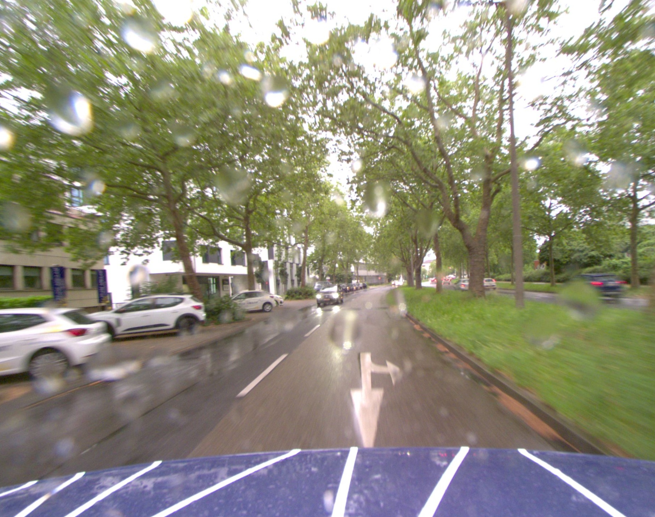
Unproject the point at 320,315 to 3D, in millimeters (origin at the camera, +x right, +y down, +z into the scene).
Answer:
(-285, 3068, 17300)

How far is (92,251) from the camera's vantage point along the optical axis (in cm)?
1494

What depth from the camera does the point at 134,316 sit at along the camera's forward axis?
1170cm

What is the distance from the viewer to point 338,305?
24175 mm

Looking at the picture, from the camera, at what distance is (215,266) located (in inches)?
1624

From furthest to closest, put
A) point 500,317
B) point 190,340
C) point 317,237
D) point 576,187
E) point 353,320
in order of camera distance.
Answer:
point 317,237 > point 576,187 > point 353,320 > point 190,340 > point 500,317

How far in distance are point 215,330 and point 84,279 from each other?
18564 mm

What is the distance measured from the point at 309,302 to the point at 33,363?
25339mm

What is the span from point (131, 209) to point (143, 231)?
3767mm

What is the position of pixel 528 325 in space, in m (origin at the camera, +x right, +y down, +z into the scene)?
(5.09, 1.68, 7.70)

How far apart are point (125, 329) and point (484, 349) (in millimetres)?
11338

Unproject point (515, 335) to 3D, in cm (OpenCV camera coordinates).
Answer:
(397, 161, 647)

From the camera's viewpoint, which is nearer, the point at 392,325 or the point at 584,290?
the point at 392,325

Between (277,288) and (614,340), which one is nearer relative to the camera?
(614,340)

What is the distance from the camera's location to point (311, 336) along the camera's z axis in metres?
10.6

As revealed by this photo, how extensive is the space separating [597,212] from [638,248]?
15.0 feet

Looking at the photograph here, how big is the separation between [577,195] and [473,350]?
20801 millimetres

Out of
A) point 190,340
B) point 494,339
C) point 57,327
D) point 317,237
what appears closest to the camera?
point 494,339

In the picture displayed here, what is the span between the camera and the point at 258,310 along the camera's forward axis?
21.1 meters

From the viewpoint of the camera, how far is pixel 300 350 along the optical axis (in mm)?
8393

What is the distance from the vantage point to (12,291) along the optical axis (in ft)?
64.2

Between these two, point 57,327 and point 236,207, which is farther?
point 236,207

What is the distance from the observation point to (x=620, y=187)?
70.1 feet
